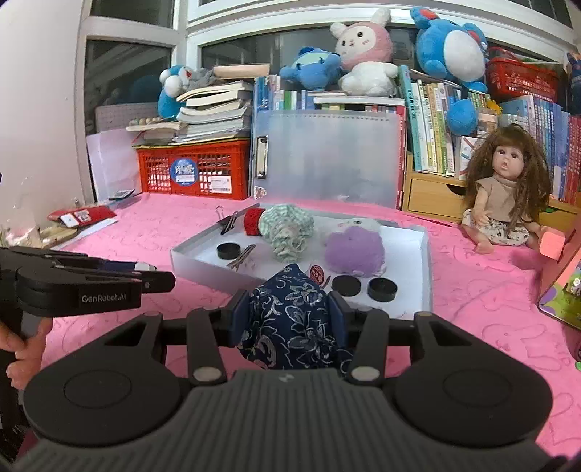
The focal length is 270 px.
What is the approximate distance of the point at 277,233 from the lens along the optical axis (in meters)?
0.343

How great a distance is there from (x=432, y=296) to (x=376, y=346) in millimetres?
193

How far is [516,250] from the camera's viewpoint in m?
0.352

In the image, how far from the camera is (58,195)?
0.487m

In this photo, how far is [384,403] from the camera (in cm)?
4.5

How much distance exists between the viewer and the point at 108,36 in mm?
491

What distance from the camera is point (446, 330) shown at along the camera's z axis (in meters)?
0.072

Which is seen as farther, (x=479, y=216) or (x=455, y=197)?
(x=455, y=197)

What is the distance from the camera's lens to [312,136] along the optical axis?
55.4 cm

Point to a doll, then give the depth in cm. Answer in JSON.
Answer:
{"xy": [505, 196], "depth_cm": 37.1}

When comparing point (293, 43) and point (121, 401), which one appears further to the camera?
point (293, 43)

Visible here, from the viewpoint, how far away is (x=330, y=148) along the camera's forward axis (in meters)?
0.549

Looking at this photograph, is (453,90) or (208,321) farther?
(453,90)

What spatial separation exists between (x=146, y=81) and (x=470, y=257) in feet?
3.212

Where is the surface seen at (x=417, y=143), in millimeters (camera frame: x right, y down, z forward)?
(285, -192, 523)

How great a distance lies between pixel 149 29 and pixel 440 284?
3.333 ft

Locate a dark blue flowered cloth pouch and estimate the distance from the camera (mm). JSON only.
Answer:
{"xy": [291, 323], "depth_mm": 120}

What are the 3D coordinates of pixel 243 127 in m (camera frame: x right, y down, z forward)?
(-0.097, -0.234, 0.577)

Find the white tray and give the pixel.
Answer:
[427,269]

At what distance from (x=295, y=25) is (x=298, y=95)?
32.4 cm
